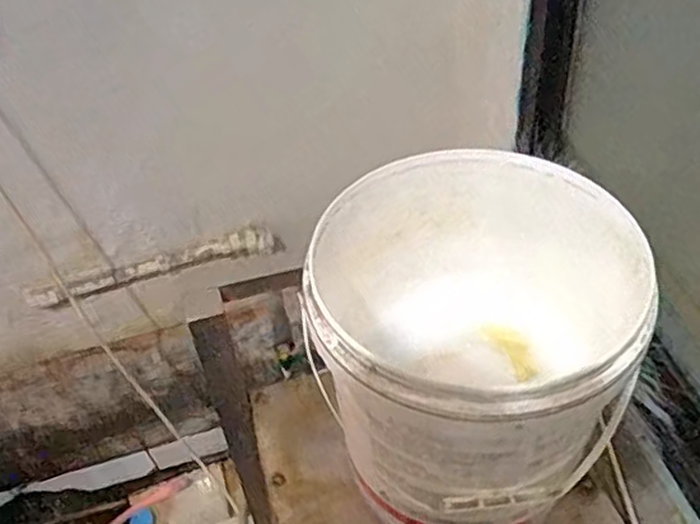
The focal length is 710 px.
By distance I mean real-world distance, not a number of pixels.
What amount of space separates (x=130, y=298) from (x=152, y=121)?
0.32 m

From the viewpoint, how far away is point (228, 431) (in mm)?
1555

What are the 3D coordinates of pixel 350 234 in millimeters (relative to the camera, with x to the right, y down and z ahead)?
(1, -29, 759)

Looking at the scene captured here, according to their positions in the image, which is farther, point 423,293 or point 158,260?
point 158,260

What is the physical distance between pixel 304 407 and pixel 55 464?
0.83 meters

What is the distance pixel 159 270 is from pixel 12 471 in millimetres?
572

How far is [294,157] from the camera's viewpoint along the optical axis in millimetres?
1284

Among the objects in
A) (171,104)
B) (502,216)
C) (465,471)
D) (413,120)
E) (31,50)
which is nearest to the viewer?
(465,471)

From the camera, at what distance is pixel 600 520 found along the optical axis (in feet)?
2.53

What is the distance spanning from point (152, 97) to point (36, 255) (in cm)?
32.0

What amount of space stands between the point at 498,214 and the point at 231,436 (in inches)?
39.50

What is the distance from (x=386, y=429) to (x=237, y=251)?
0.64m

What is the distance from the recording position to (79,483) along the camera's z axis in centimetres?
153.2

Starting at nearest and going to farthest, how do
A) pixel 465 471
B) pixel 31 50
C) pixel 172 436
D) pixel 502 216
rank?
pixel 465 471, pixel 502 216, pixel 31 50, pixel 172 436

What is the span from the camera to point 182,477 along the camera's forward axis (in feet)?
5.23

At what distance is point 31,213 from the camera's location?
44.57 inches

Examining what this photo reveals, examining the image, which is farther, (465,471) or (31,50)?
(31,50)

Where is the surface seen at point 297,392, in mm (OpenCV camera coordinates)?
(-67, 166, 905)

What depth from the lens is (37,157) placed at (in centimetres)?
107.9

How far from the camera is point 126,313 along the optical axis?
4.231ft

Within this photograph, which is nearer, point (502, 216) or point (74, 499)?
point (502, 216)

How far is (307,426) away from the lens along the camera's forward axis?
2.864 feet

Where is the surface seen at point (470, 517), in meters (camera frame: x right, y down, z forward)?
(0.114, 0.242, 0.672)
